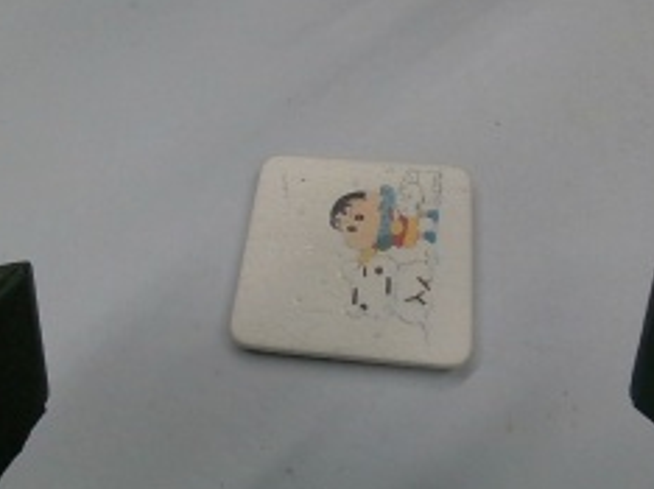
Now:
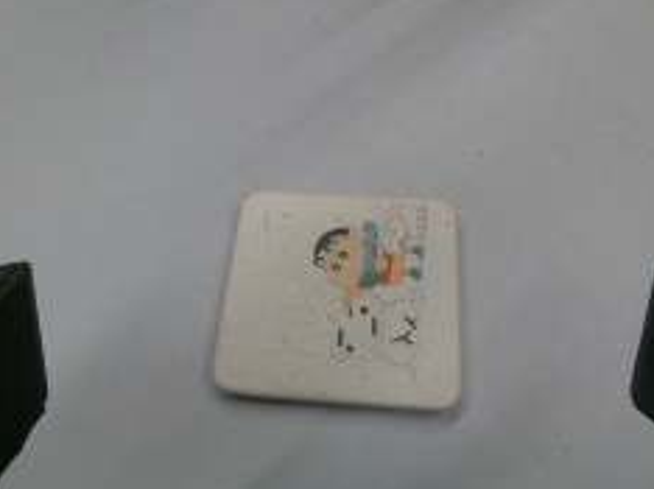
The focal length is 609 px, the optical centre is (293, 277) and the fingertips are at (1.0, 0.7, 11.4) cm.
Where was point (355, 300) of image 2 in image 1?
[370, 261]
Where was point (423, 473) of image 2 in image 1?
[433, 428]
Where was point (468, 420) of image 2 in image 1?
[478, 378]
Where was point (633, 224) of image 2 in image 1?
[646, 194]
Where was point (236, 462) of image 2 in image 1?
[251, 413]
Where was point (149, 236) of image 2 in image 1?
[170, 197]
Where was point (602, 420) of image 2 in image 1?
[609, 383]
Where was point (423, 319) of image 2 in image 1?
[436, 281]
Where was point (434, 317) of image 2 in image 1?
[447, 278]
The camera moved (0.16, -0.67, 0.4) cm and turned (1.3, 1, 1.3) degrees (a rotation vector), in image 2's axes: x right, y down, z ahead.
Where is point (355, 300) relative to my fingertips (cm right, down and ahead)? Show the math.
Match in image 1: (370, 261)
Lens distortion: small
With the camera's turn undone = (370, 261) rotated by (-1.3, -1, -1.3) degrees = (359, 273)
Disparity in y = 273 - 300 = -27 px
Pixels from centre = 273 - 277 = -4 px
Depth = (focal length * move down - pixels from centre * move ahead) / disparity = (609 * (-0.67) - (-4) * 0.4) / (-27) = (-408.03 - (-1.6)) / (-27) = -406.43 / (-27) = 15.1 cm
Right of the camera = (x - centre x) * depth / focal length = (355 - 293) * 15.1 / 609 = 1.5 cm
Down from the camera = (y - centre y) * depth / focal length = (300 - 277) * 15.1 / 609 = 0.6 cm
Offset = (right, down, depth) - fingertips = (1.5, 0.6, 15.1) - (1.0, 0.7, 11.4) = (0.5, -0.1, 3.7) cm
Between the fingers? no
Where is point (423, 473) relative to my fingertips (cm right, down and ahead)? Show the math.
Match in image 1: (433, 428)
Lens distortion: small
With the camera's turn undone = (433, 428) rotated by (-1.3, -1, -1.3) degrees = (426, 439)
Disparity in y = 439 - 473 = -34 px
Pixels from centre = 439 - 277 = 162 px
Depth = (focal length * move down - pixels from centre * move ahead) / disparity = (609 * (-0.67) - 162 * 0.4) / (-34) = (-408.03 - 64.8) / (-34) = -472.83 / (-34) = 13.9 cm
Right of the camera = (x - centre x) * depth / focal length = (423 - 293) * 13.9 / 609 = 3.0 cm
Down from the camera = (y - centre y) * depth / focal length = (473 - 277) * 13.9 / 609 = 4.5 cm
Offset = (right, down, depth) - fingertips = (3.0, 4.5, 13.9) - (1.0, 0.7, 11.4) = (2.0, 3.8, 2.5) cm
Between the fingers? no
